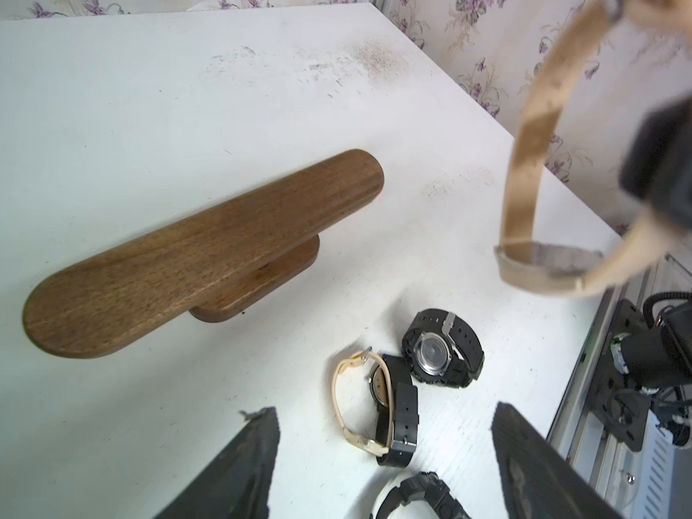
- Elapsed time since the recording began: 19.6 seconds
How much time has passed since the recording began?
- 19.6 seconds have passed since the recording began.
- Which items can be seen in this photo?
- Wristwatches, wooden stand, white table, gripper fingers, floral wallpaper
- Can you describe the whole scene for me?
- A brown wooden stand with a long rounded top rests on a scuffed white table, with several black and beige wristwatches near it. Dark gripper fingers reach in from the bottom edge, and a blurry beige strap hangs close to the camera at the upper right. Floral wallpaper covers the wall behind, and some dark mechanical equipment is visible at the right.
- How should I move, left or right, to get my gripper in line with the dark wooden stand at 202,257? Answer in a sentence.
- I'm going with left.
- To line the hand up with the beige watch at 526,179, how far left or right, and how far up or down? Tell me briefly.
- About 0.047 metres to the right and 0.065 metres up.
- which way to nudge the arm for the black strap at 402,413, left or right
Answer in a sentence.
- For the black strap at 402,413, it's right.
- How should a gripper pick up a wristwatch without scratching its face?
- Gently, by the strap
